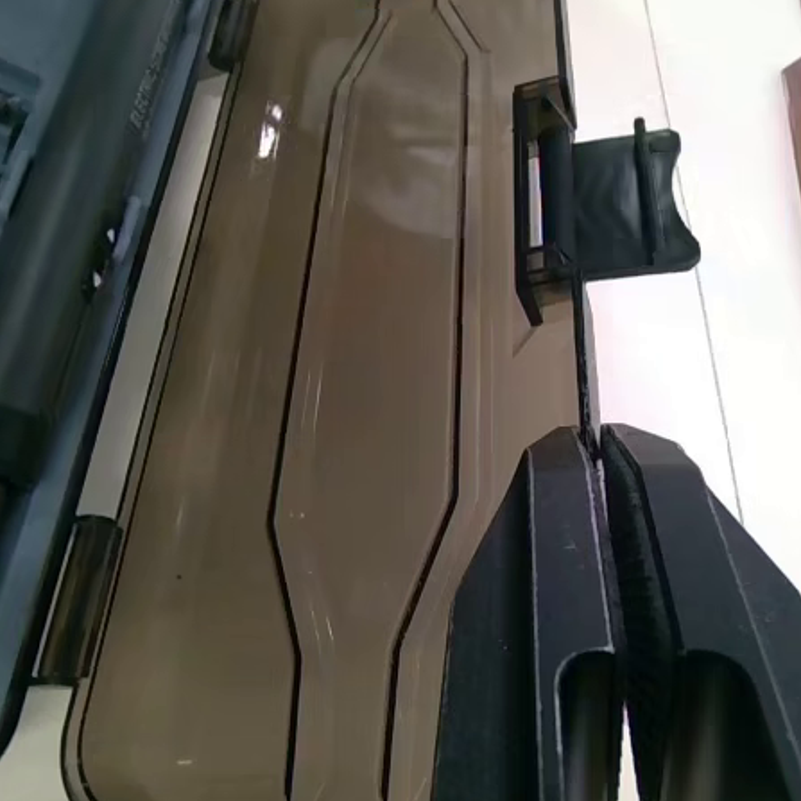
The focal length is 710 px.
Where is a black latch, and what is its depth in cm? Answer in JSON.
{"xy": [74, 626], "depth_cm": 12.2}
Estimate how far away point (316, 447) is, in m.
0.145
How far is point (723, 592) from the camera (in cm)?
6.4
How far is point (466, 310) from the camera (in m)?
0.150
